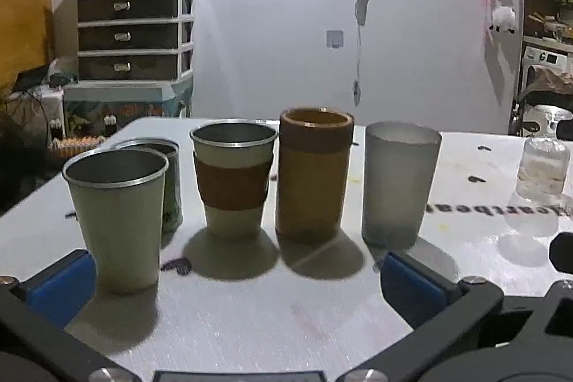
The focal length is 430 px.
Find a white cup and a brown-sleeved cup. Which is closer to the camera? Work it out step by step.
White cup: pixel (115, 186), depth ≈ 29.4 cm
Brown-sleeved cup: pixel (314, 144), depth ≈ 38.2 cm
Depths: 29.4 < 38.2
Closer to the camera: white cup
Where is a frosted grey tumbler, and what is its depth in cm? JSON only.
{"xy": [401, 152], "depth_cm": 36.3}
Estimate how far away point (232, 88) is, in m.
1.431
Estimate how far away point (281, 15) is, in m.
1.332
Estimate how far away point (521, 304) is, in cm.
7.9
